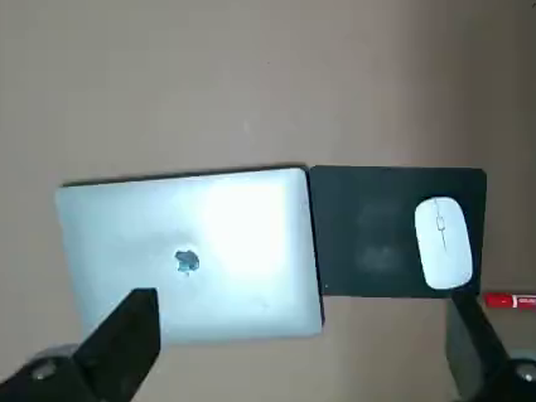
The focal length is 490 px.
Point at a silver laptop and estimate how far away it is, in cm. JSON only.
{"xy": [222, 243], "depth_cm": 59.0}
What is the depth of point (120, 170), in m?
0.587
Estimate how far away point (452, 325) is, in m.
0.131
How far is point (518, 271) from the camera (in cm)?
58.8
